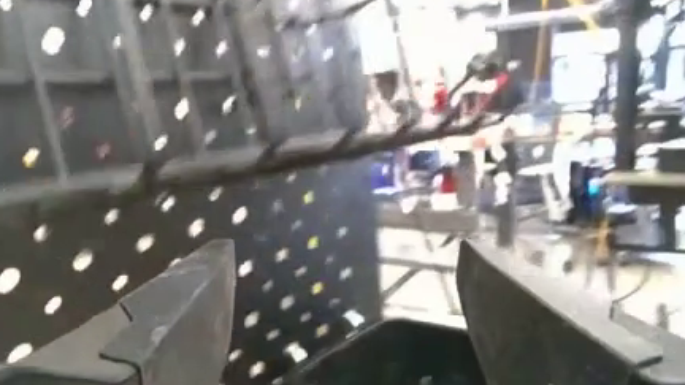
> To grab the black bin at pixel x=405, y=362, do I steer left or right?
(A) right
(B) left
(A) right
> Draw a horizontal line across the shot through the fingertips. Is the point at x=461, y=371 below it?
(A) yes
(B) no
(A) yes
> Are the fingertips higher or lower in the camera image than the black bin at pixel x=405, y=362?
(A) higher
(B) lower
(A) higher
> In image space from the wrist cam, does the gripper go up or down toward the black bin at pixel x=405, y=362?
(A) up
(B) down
(B) down
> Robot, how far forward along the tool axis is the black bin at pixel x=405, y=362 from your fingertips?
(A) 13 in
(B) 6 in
(B) 6 in
